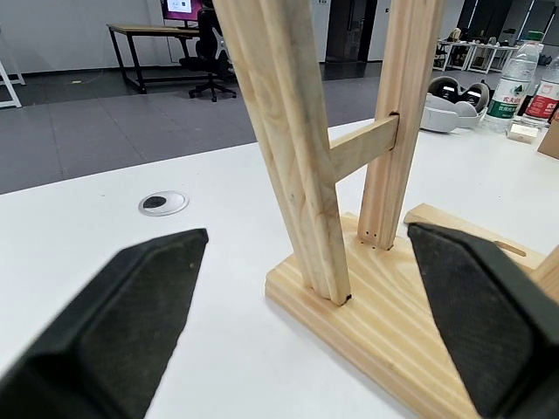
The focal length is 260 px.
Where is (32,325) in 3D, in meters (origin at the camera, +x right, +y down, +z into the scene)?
(-0.215, 0.084, 0.216)

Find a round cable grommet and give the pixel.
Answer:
(164,202)

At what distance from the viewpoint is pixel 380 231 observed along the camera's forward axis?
26.1cm

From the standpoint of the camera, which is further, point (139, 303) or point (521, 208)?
point (521, 208)

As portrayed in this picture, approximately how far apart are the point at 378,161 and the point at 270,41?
15.0 cm

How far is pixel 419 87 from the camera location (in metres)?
0.192

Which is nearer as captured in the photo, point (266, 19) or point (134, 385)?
point (134, 385)

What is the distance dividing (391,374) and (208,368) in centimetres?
13.5

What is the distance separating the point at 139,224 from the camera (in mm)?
328

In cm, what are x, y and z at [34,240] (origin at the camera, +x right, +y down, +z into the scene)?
(-28.4, 1.9, 28.8)

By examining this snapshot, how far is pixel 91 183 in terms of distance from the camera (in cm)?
38.4

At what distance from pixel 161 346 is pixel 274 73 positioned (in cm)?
10.9

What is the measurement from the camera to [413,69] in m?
0.188

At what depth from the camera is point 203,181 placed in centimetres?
42.3

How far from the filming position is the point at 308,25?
0.106 meters

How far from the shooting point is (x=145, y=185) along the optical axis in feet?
1.295

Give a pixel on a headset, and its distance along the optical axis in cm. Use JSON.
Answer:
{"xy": [458, 91], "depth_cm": 69.5}

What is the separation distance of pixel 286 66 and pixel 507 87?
0.842 metres

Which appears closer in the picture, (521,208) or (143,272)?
(143,272)

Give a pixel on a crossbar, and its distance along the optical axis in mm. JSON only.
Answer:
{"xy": [362, 144], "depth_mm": 182}

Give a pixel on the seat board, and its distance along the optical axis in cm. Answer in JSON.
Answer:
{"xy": [376, 305], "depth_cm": 22.0}
